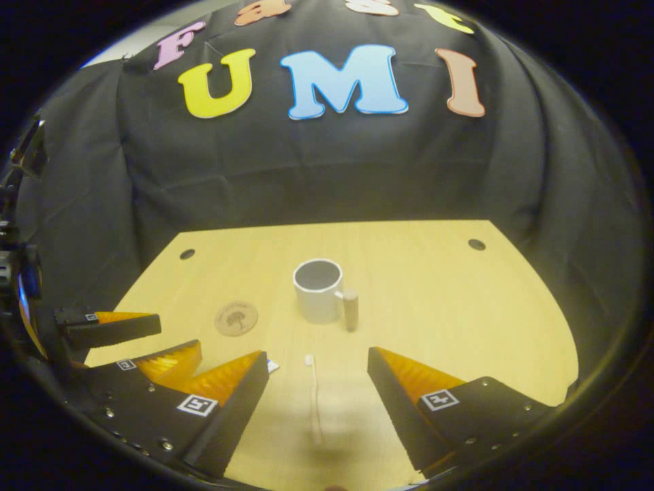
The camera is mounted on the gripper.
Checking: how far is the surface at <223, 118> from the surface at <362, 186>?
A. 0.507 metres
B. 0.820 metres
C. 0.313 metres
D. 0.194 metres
A.
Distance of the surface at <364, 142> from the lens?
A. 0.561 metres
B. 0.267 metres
A.
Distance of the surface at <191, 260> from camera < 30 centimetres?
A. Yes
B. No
B.
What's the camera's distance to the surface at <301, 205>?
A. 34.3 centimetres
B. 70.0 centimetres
B.
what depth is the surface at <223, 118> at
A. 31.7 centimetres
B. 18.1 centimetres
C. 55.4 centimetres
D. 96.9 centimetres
C.
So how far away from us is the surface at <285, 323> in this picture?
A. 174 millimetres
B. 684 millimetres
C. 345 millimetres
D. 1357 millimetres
C.
